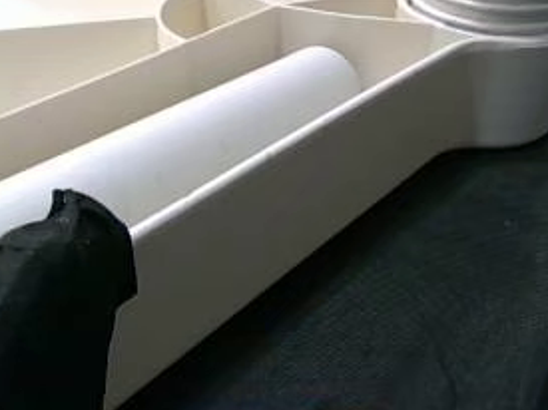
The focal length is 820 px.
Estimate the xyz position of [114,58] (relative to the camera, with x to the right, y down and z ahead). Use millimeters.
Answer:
(-44, -41, 230)

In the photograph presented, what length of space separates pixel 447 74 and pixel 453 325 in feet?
0.22

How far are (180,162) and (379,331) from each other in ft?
0.18

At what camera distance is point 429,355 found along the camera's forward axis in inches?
6.39

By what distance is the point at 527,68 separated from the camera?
0.699 feet

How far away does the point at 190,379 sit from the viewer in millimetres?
159

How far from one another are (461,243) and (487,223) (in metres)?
0.01

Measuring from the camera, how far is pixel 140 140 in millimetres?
184

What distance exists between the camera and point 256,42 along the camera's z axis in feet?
0.76

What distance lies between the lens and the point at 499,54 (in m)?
0.21

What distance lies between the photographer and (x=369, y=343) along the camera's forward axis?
165 mm

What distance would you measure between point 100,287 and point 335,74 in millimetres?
140

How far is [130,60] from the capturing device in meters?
0.23

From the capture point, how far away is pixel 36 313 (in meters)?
0.08

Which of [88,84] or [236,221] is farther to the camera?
[88,84]

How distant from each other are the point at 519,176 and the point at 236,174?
0.313 ft

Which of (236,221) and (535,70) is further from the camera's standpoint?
(535,70)

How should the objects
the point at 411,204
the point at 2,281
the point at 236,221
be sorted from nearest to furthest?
the point at 2,281, the point at 236,221, the point at 411,204

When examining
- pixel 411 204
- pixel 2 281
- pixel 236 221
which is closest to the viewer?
pixel 2 281

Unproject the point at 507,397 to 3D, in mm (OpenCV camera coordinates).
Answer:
(44, 36, 153)

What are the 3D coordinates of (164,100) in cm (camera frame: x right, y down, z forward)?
(-2.9, -2.9, 22.4)

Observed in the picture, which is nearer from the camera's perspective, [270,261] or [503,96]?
[270,261]
